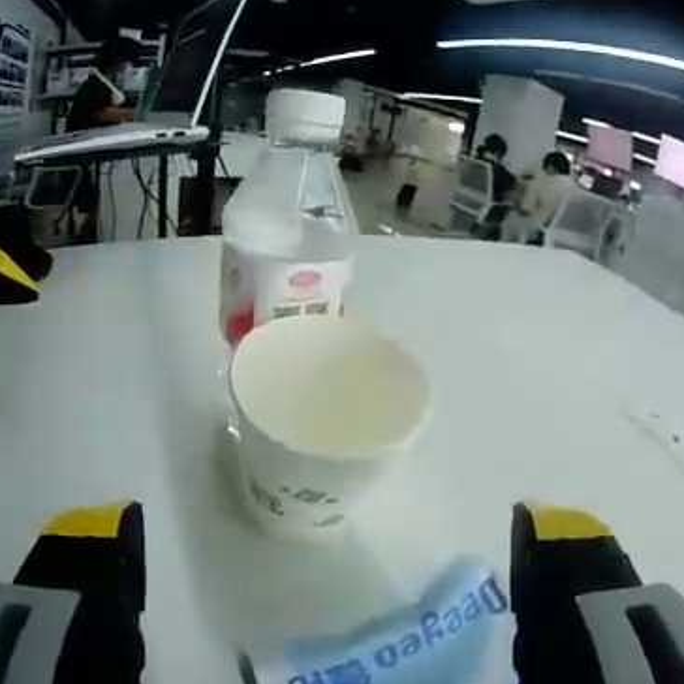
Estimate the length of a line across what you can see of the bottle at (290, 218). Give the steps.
True span ~ 5.5 cm
Edge pixels: (222, 216), (354, 220)
Span in the image = sqrt((354 - 222)**2 + (220 - 216)**2) = 132 px
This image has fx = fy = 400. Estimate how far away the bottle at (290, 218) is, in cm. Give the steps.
Depth = focal length * true span / span in the image = 400 * 5.5 / 132 = 16.7 cm
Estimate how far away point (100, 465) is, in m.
0.186
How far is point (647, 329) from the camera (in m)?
0.489
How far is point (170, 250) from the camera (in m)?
0.474
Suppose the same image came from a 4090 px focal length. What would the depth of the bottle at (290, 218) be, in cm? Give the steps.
Depth = focal length * true span / span in the image = 4090 * 5.5 / 132 = 170.4 cm
